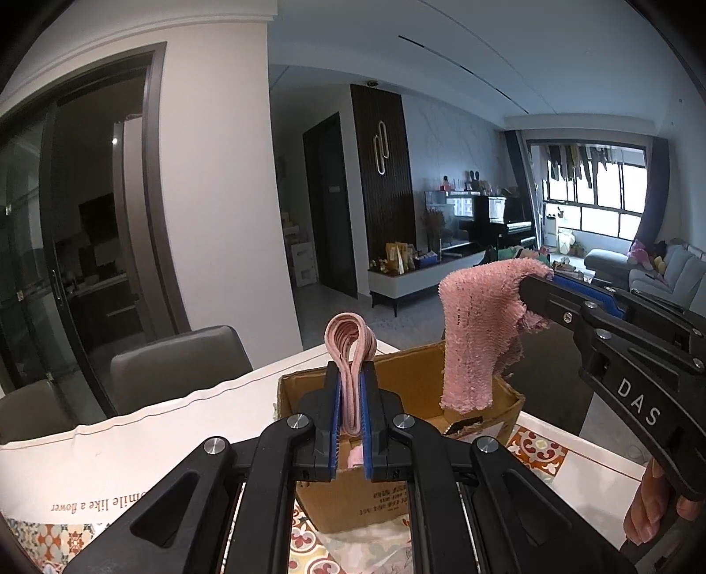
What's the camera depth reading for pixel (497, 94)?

Around 2.38 metres.

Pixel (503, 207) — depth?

Around 3.47 metres.

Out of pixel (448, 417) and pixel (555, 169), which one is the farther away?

Pixel (555, 169).

